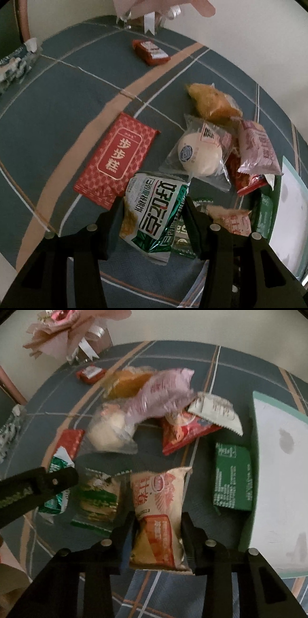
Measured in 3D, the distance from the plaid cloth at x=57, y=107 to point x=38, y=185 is 11.6 cm.
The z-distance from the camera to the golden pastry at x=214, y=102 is 17.1 cm.
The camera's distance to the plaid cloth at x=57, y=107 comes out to 17.5 cm.
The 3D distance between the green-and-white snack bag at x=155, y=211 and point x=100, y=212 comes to 7.6 cm.
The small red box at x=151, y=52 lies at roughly 23.2 cm from the camera.
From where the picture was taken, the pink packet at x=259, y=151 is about 13.2 cm away.
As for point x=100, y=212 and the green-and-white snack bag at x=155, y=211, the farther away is point x=100, y=212.
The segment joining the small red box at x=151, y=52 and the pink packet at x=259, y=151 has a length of 24.7 cm.
